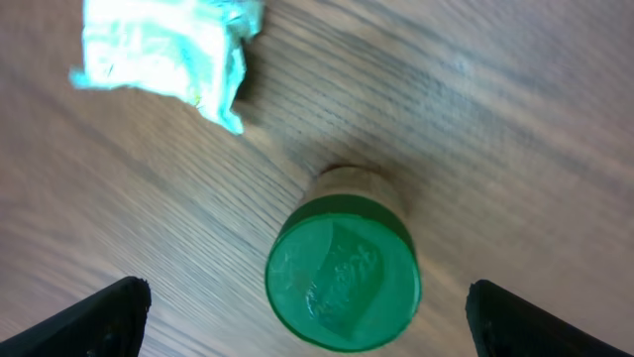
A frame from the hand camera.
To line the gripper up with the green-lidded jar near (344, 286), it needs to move 1.2 cm to the right.
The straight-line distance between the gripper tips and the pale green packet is 15.5 cm.
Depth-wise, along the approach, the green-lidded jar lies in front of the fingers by 2.9 cm.
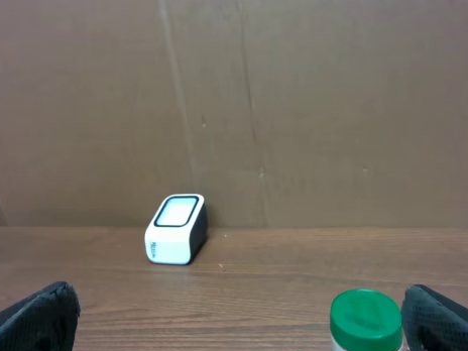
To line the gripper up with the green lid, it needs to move 11.1 cm to the right.
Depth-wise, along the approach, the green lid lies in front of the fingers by 15.8 cm.
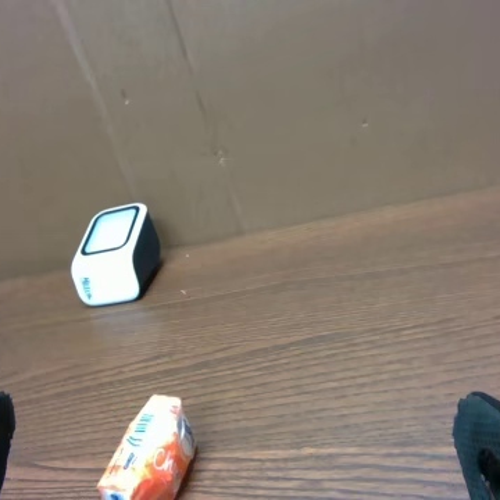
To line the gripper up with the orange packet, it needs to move 5.7 cm to the left.
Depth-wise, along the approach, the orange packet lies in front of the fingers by 12.7 cm.
